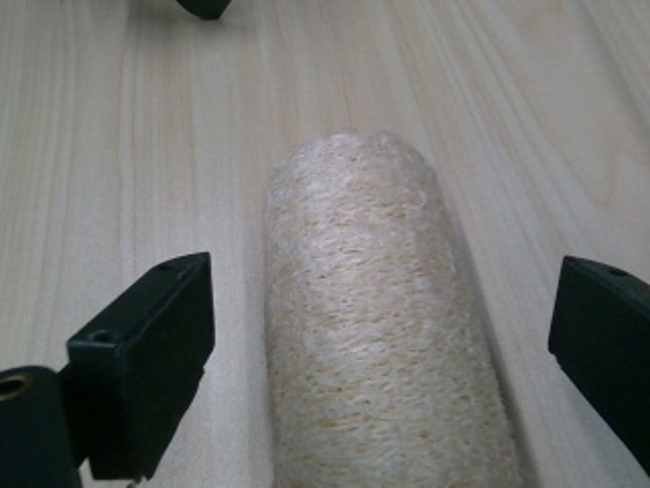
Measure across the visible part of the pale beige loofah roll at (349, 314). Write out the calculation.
Real size ≈ 4.4 cm
Edges: (267, 320), (474, 307)
Apparent size = √((474 − 267)² + (320 − 307)²) = 207 px
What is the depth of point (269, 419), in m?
0.121
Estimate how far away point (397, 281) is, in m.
0.086
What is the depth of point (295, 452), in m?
0.078
